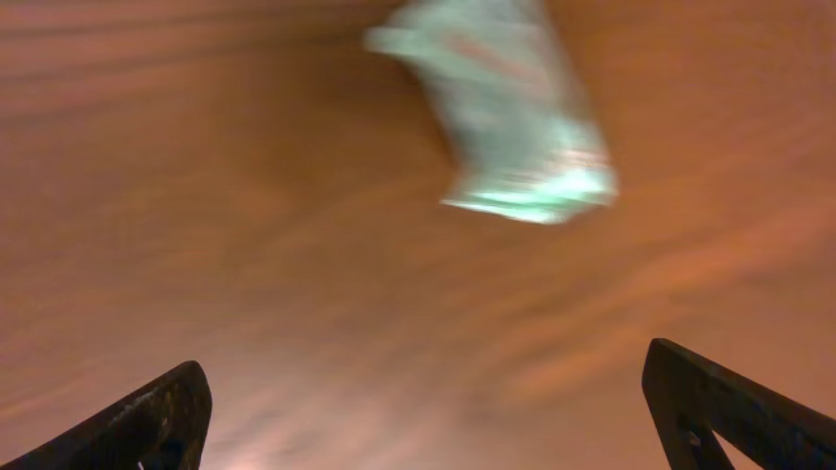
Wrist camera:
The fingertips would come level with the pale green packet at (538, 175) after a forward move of 105 millimeters.
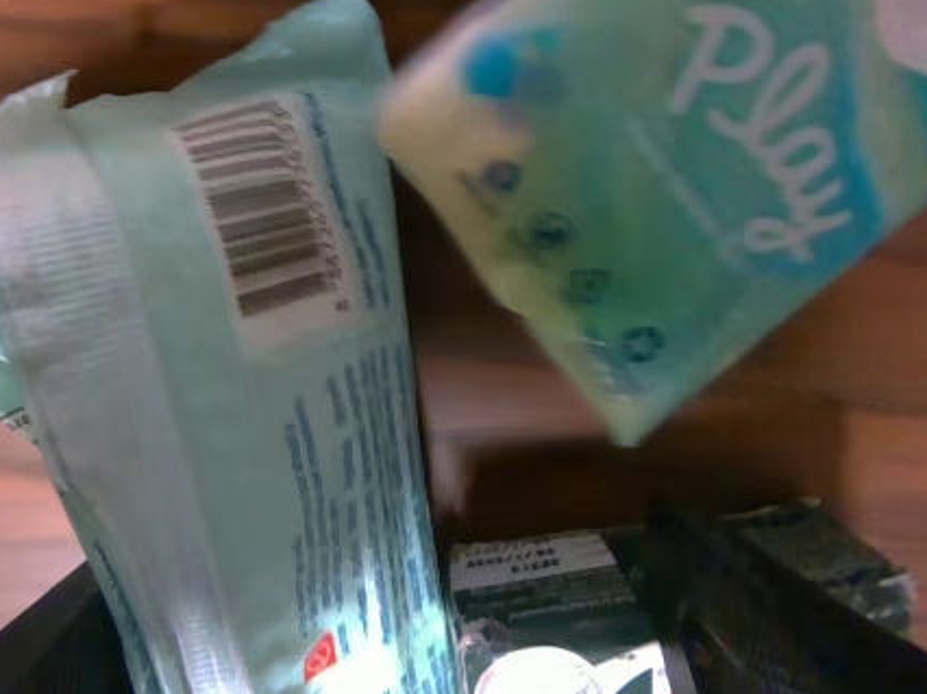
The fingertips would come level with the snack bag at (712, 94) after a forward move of 12 millimeters.
